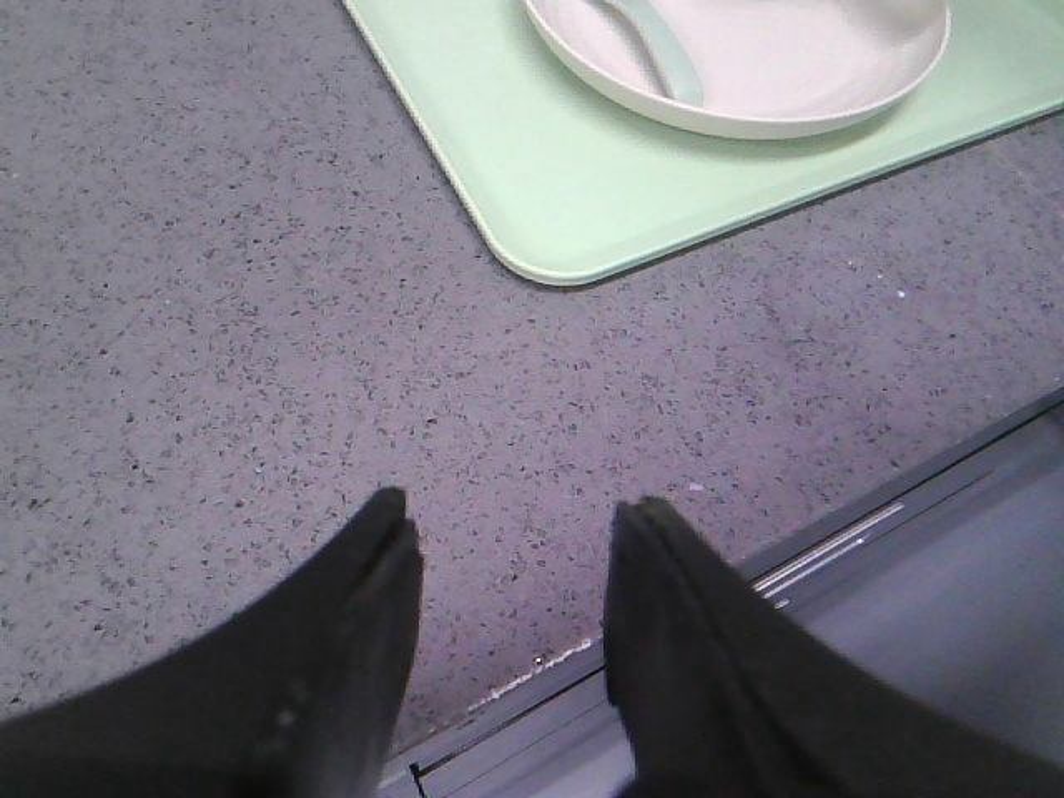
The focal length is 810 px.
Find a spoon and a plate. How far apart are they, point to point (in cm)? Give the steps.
Spoon: at (647, 42), depth ≈ 41.1 cm
Plate: at (782, 67), depth ≈ 42.8 cm
Gap across the image ≈ 7.3 cm
Depth gap = 42.8 - 41.1 = 1.7 cm
Straight-line distance = √(gap across the image² + depth gap²) = √(7.3² + 1.7²) = 7.5 cm
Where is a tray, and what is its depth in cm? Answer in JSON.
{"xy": [564, 185], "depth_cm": 37.4}
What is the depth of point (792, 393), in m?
0.33
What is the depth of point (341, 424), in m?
0.30
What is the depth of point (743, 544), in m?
0.29
